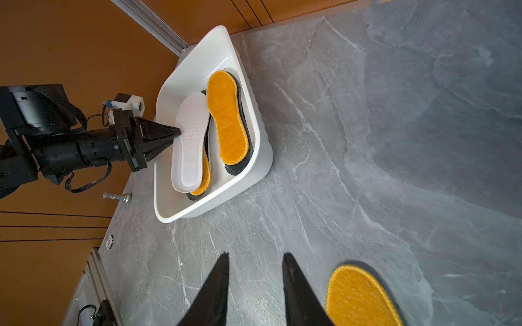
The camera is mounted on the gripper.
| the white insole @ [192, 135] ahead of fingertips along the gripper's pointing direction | 0.308 m. |
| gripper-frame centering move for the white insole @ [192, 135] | Left by 0.138 m, then down by 0.044 m. |
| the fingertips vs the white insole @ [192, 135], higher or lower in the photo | Lower. |
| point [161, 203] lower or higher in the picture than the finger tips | Higher. |
